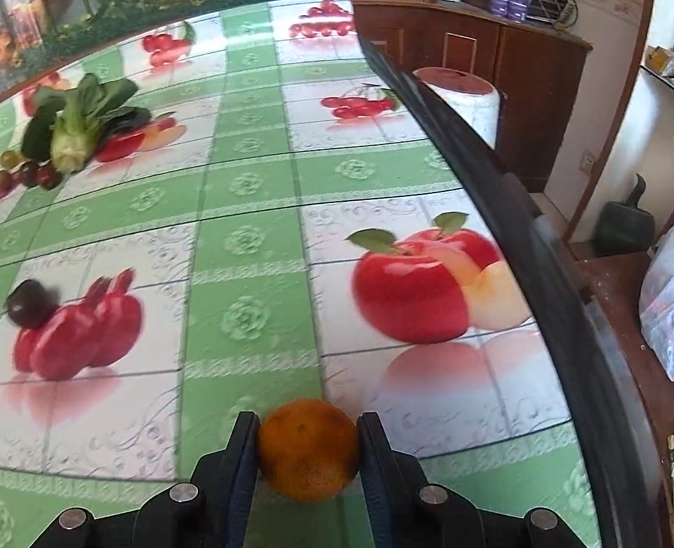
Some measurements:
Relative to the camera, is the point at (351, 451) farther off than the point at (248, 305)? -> No
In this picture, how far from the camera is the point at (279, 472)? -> Around 95mm
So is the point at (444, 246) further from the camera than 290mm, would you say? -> No
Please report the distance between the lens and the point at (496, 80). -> Around 1035mm
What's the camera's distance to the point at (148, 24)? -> Around 862mm
